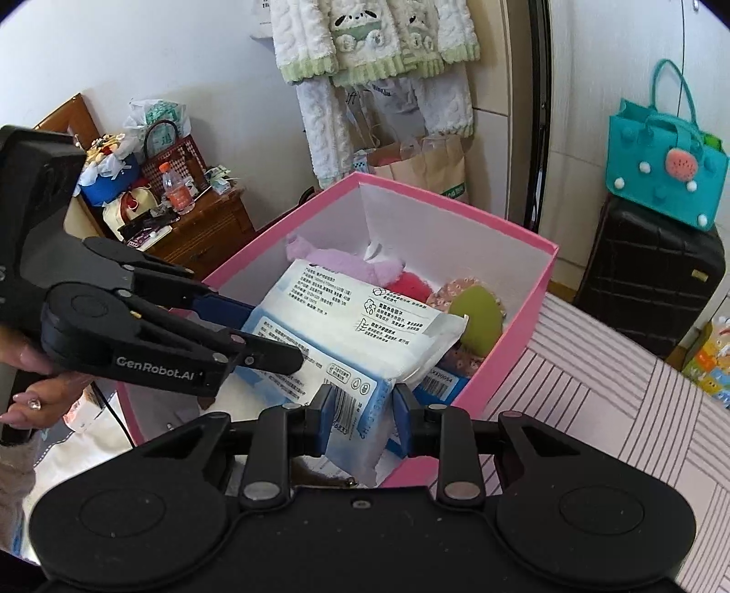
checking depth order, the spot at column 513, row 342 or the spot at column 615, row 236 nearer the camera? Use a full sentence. Measured from the camera, the closer of the spot at column 513, row 342 and the spot at column 615, row 236 is the spot at column 513, row 342.
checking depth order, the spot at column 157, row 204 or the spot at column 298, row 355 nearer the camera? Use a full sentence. Measured from the camera, the closer of the spot at column 157, row 204 and the spot at column 298, row 355 is the spot at column 298, row 355.
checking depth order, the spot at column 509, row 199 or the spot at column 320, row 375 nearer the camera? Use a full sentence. Measured from the camera, the closer of the spot at column 509, row 199 and the spot at column 320, row 375 is the spot at column 320, row 375.
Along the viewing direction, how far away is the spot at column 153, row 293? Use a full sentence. From the viewpoint of this photo, the spot at column 153, row 293 is 7.1 inches away.
